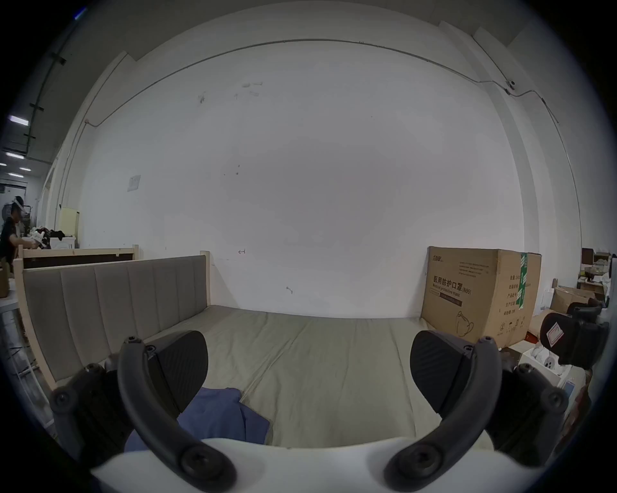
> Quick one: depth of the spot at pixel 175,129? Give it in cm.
118.5
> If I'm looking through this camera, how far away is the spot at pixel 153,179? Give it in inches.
47.2
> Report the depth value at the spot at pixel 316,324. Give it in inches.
39.5
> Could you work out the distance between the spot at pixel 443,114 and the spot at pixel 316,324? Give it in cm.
198.5
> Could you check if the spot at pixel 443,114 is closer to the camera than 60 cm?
no
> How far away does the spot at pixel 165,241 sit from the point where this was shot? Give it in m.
1.199
